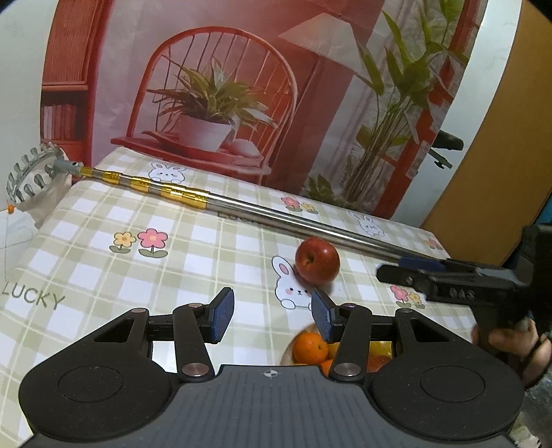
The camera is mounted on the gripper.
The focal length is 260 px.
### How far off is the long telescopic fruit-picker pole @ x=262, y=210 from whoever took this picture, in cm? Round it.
42

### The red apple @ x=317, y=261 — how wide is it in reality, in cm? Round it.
6

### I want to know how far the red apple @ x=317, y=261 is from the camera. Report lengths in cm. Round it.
33

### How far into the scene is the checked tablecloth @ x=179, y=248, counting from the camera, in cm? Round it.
33

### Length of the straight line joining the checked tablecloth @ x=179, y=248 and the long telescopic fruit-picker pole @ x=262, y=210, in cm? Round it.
15

